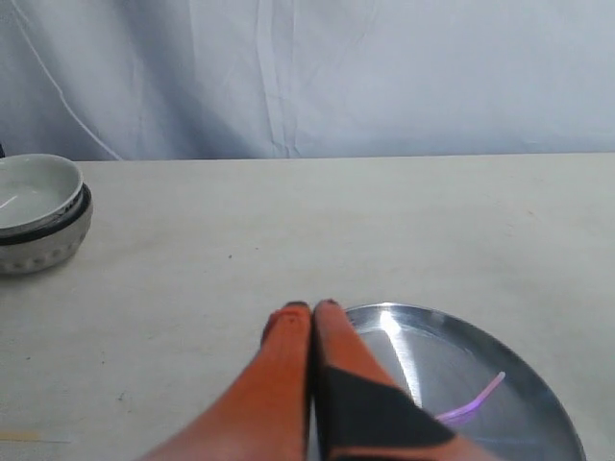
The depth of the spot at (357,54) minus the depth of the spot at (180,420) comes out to 338 mm.
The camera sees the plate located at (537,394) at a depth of 425 mm.
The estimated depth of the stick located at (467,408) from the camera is 430 mm.
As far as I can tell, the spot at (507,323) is 523 mm from the camera.
